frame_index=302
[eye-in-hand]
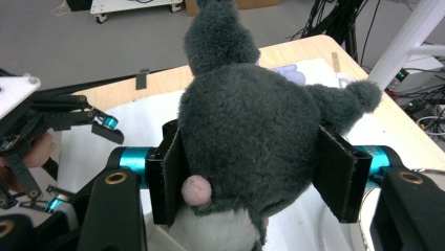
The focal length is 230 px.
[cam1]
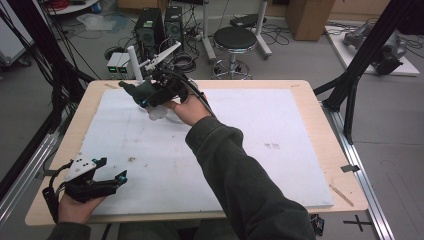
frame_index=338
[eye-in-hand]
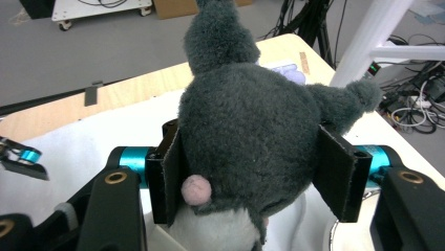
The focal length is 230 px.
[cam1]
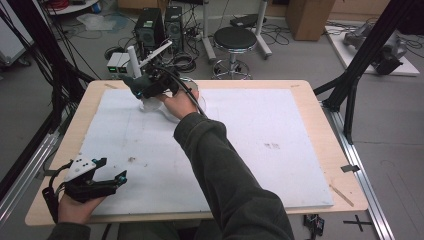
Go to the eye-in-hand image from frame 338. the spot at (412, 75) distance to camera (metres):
1.237
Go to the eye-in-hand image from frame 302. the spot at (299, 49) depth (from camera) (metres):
0.510
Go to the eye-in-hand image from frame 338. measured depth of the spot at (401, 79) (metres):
1.245
